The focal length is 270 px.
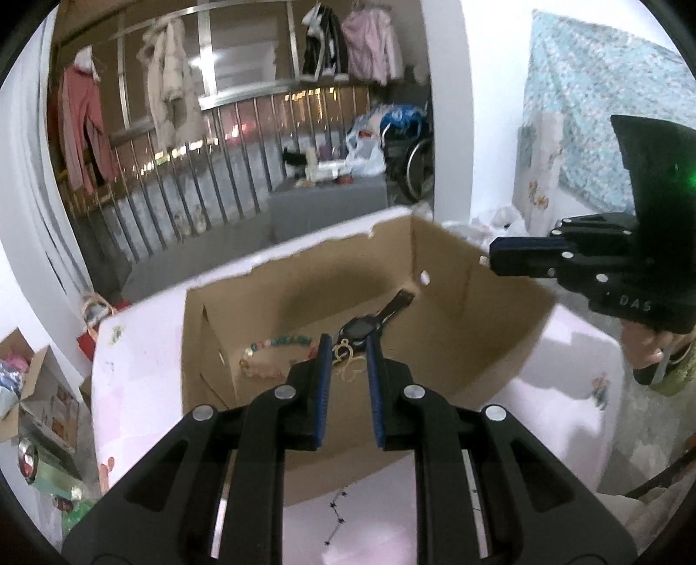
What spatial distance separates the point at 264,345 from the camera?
326mm

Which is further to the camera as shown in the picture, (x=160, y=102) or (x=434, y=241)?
(x=160, y=102)

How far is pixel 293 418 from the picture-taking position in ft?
0.232

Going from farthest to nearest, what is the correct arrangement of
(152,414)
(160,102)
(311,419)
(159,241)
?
1. (159,241)
2. (160,102)
3. (152,414)
4. (311,419)

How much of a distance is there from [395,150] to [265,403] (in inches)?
69.36

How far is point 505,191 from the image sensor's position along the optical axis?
1.340 meters

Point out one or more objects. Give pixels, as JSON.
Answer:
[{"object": "gold chain", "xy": [348, 360]}, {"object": "thin dark chain", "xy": [341, 520]}]

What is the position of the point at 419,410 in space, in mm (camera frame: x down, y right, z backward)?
(40, 21, -70)

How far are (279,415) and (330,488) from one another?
0.170 m

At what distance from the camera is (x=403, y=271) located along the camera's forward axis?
1.247ft

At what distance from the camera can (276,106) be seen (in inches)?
70.44

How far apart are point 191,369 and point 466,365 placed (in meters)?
0.278

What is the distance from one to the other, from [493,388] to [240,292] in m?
0.285

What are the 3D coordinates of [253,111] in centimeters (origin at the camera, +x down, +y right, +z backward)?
(-131.9, -76.2, -173.3)

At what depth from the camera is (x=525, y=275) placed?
5.34 inches

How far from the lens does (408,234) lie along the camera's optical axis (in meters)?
0.353

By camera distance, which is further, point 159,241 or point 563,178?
point 159,241

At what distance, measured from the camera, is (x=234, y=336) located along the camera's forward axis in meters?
0.309
